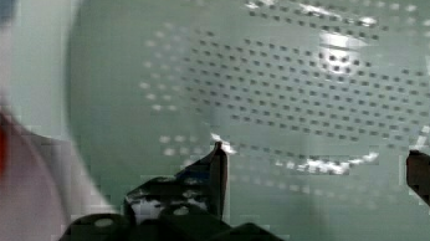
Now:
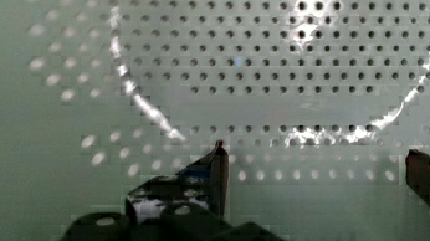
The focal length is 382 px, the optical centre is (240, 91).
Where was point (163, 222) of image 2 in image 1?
on the gripper
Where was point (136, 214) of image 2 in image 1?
on the gripper
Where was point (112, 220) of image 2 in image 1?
on the gripper
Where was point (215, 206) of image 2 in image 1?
on the gripper
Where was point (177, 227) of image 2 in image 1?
on the gripper
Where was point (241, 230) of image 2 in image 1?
on the gripper
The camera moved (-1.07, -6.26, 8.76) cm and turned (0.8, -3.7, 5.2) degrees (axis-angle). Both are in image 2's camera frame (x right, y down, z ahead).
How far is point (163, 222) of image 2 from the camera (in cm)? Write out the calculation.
Match in image 1: it moves with the camera, so can't triangulate
Depth by eye: about 10.3 cm
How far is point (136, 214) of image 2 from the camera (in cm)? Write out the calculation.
Match in image 1: it moves with the camera, so can't triangulate
Depth by eye: about 10.5 cm
